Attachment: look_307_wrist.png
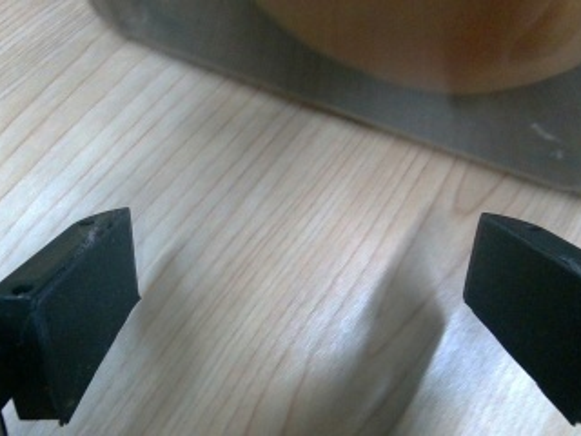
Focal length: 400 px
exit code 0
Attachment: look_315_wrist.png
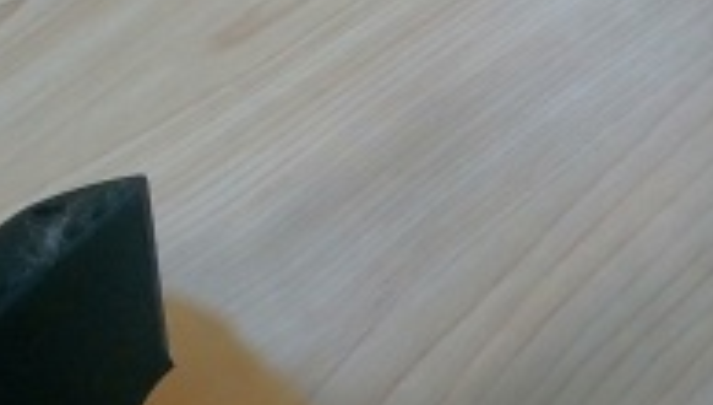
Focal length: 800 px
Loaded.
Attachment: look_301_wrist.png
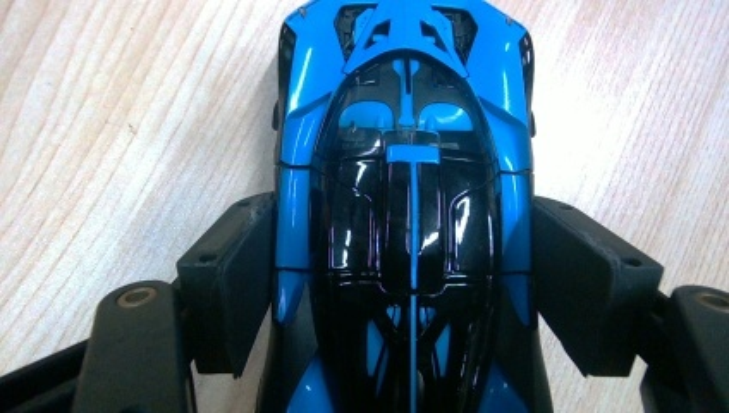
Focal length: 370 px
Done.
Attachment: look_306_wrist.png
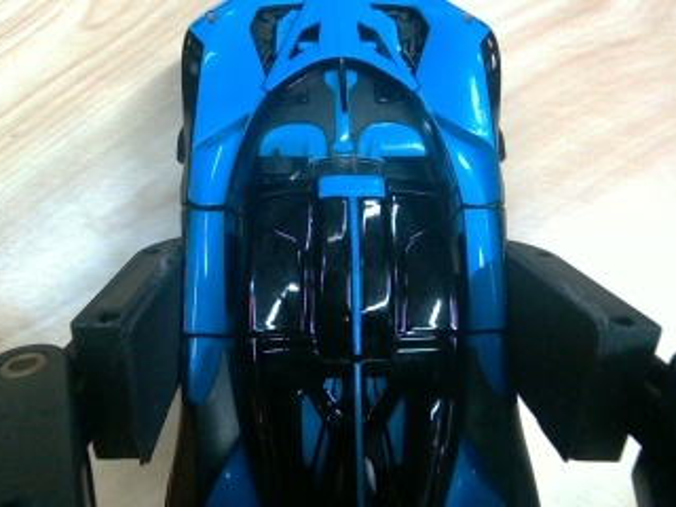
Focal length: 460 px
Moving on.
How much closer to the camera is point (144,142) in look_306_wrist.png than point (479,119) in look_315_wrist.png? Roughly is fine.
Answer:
8 centimeters.
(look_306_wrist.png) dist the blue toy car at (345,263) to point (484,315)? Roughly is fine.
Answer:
3 centimeters.
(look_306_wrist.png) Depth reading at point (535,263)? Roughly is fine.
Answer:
9 centimeters.
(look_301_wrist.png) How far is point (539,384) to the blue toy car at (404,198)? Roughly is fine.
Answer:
5 centimeters.
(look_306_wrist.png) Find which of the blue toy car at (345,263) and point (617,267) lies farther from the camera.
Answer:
Point (617,267).
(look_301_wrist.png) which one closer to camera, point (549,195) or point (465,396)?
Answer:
Point (465,396).
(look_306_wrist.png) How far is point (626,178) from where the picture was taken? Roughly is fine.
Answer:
14 centimeters.
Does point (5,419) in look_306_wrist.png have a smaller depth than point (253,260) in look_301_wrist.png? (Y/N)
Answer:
Y.
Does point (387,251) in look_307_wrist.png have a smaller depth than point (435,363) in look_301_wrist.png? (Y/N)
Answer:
N.
